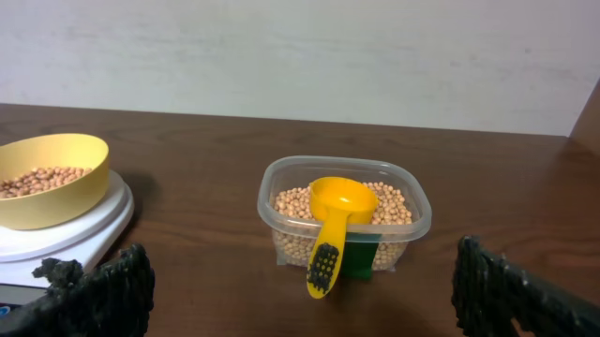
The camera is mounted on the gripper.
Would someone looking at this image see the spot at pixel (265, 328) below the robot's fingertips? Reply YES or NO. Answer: YES
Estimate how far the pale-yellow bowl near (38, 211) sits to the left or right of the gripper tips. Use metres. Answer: 0.217 m to the left
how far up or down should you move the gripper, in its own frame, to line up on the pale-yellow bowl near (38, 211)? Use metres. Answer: 0.067 m down
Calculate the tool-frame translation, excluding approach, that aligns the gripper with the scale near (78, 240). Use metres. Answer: 0.203 m to the left / 0.106 m down
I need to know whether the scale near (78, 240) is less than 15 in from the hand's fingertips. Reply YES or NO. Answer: YES
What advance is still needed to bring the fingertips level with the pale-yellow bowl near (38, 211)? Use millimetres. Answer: 140 mm
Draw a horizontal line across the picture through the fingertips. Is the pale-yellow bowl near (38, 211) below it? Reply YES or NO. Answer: NO
